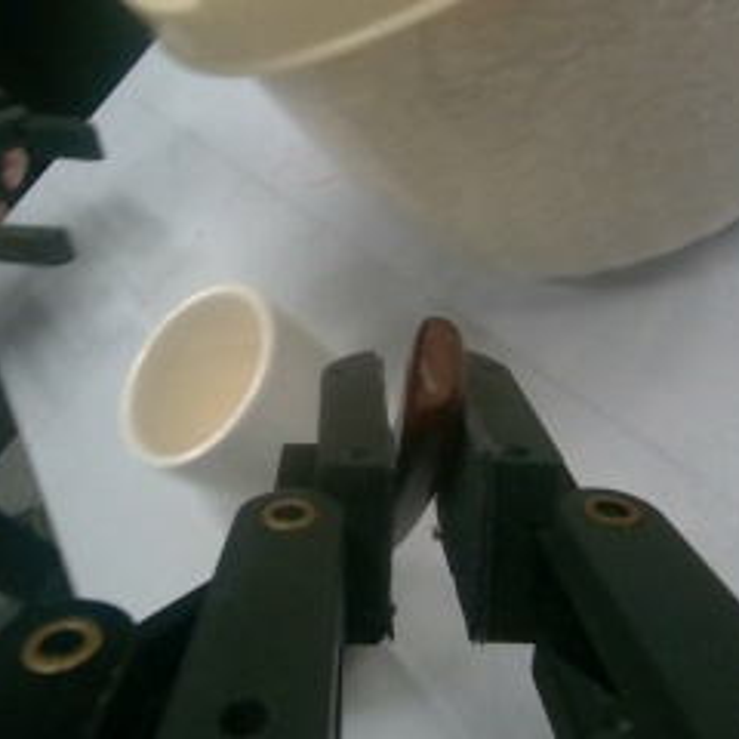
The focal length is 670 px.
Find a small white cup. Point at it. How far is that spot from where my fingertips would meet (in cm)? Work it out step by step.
Where the fingertips would meet: at (402, 407), depth ≈ 11.2 cm
Small white cup: at (223, 386), depth ≈ 24.7 cm
Ahead = object depth − fingertip depth = 24.7 − 11.2 = 13.5 cm
Right of the fingertips ≈ -5.5 cm
Down from the fingertips ≈ 0.0 cm
Distance = √(ahead² + right² + down²) = √(13.5² + (-5.5)² + 0.0²) = 14.6 cm
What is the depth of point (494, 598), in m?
0.079
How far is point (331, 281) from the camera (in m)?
0.297
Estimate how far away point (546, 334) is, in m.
0.224
